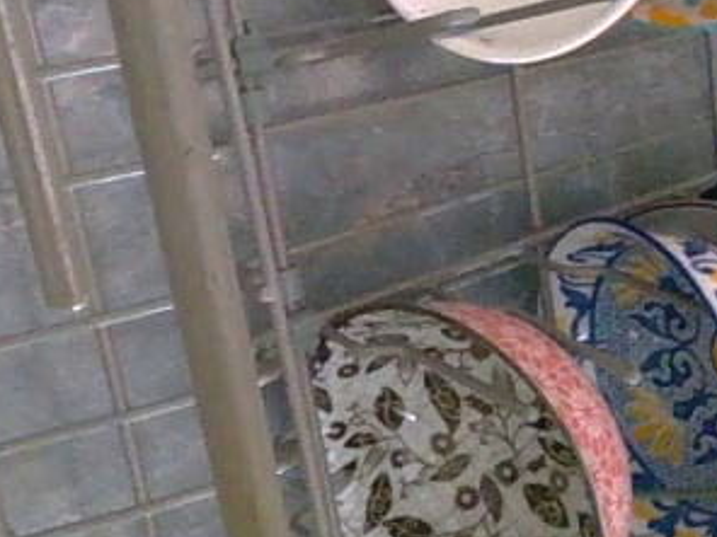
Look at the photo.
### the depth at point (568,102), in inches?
approximately 16.2 inches

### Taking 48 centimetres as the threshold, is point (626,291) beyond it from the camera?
no

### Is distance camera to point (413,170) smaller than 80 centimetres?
yes

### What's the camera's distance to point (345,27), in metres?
approximately 0.348 metres

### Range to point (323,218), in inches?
approximately 13.8 inches

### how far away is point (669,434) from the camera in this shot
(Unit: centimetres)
approximately 31.9 centimetres

